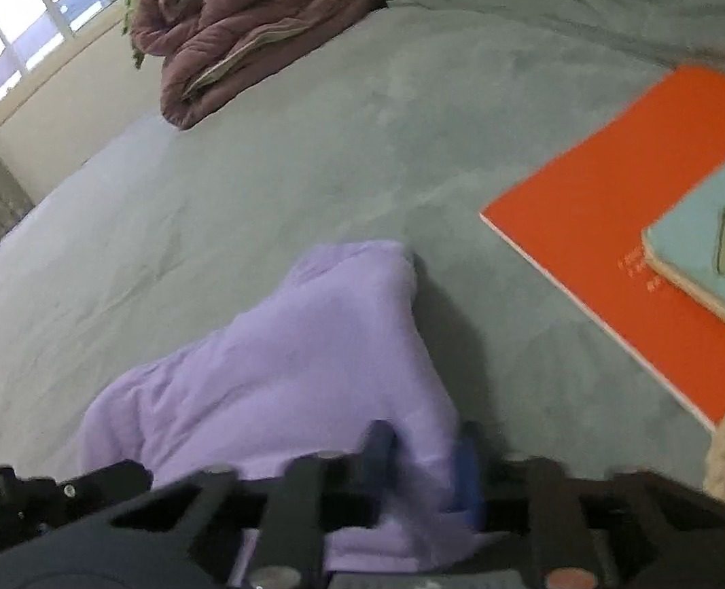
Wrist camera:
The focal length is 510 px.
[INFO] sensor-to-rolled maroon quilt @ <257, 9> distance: 76.1 centimetres
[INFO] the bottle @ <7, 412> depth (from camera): No bottle in view
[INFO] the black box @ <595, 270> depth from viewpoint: Not visible
